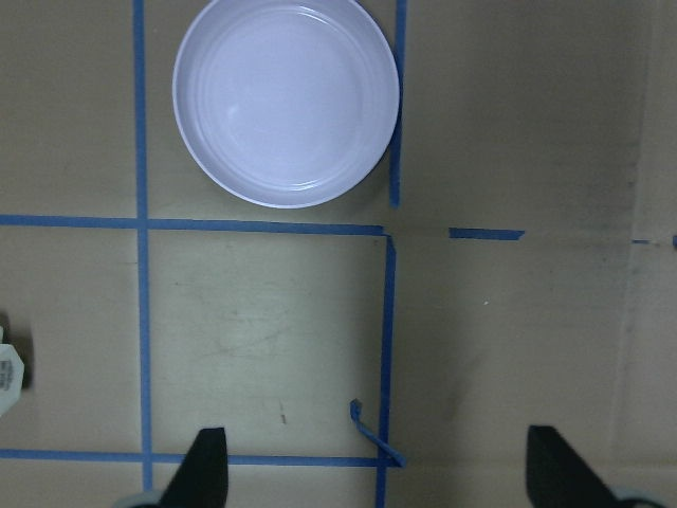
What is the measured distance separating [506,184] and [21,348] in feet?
1.66

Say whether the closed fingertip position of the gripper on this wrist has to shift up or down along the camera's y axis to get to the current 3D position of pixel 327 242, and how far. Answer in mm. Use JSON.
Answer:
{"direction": "up", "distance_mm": 69}

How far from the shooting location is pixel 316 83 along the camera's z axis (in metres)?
0.46

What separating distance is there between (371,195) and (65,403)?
1.224 feet

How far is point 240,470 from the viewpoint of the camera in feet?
1.66

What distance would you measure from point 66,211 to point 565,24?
50.6 centimetres

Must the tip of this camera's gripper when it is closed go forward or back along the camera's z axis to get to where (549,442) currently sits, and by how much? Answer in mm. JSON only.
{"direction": "back", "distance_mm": 27}

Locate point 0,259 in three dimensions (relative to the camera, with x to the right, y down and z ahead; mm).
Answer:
(-333, 6, 473)

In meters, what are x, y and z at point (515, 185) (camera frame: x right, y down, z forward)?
(0.168, -0.066, 0.477)

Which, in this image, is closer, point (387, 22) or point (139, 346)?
point (387, 22)

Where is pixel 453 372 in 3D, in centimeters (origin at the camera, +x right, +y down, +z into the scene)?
(11.2, 12.1, 49.9)

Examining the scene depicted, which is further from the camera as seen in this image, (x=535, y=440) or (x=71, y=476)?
(x=71, y=476)

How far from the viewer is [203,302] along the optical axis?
484mm

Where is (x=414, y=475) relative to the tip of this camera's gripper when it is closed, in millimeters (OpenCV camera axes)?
(63, 175, 352)

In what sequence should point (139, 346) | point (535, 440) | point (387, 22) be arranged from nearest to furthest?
point (535, 440) → point (387, 22) → point (139, 346)

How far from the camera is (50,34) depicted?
0.45 metres

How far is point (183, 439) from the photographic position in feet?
1.65

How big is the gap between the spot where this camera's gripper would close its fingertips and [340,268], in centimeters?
32.6

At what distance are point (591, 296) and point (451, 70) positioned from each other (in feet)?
0.87

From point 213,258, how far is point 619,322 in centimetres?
41.4

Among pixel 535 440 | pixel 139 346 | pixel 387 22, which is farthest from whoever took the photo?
pixel 139 346

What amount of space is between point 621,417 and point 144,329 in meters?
0.50

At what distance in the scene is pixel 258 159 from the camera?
1.514 ft

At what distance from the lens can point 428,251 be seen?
0.48m

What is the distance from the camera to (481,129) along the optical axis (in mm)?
468

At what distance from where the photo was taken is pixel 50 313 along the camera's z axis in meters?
0.48
